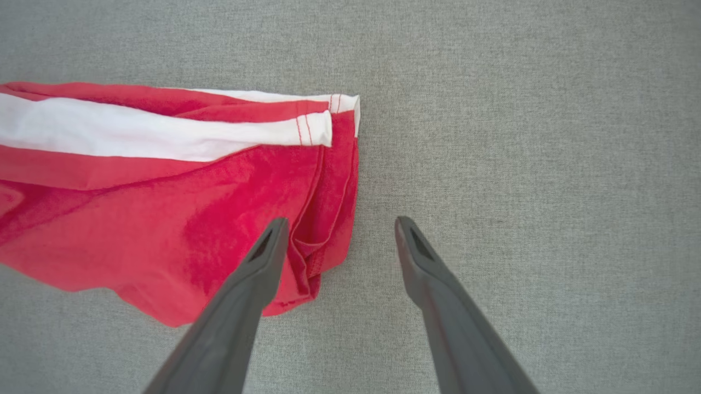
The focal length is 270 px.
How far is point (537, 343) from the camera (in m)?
0.156
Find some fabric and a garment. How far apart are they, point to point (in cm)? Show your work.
Fabric: pixel (529, 144), depth: about 16.1 cm
Garment: pixel (151, 173), depth: about 14.7 cm
Offset across the image: about 22.1 cm
Depth offset = 16.1 - 14.7 = 1.4 cm
Straight-line distance = sqrt(offset across the image^2 + depth offset^2) = sqrt(22.1^2 + 1.4^2) = 22.1 cm
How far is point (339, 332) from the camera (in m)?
0.166
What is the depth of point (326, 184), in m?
0.151
